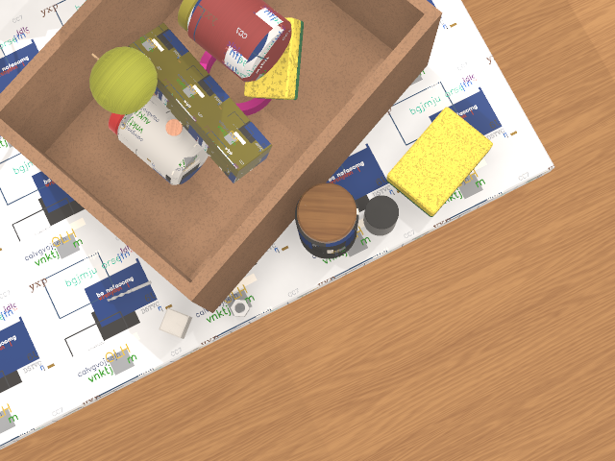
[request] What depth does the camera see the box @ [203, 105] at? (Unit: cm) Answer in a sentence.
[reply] The box @ [203, 105] sits 105.7 cm from the camera.
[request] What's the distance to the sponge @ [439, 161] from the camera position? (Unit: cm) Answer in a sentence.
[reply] From the look of it, the sponge @ [439, 161] is 112.9 cm from the camera.
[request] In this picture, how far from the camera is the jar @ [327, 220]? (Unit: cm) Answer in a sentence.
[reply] Looking through the camera, the jar @ [327, 220] is about 101.9 cm away.
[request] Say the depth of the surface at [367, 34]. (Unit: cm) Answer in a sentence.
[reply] The picture puts the surface at [367, 34] at a depth of 118.3 cm.
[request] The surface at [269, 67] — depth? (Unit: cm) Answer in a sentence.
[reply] The estimated depth of the surface at [269, 67] from the camera is 108.9 cm.
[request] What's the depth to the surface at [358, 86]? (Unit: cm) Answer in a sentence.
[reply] Looking through the camera, the surface at [358, 86] is about 117.3 cm away.
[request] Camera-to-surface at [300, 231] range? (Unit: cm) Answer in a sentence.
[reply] Looking through the camera, the surface at [300, 231] is about 103.8 cm away.
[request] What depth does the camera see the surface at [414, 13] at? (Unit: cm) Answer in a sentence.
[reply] The distance from the camera to the surface at [414, 13] is 102.9 cm.
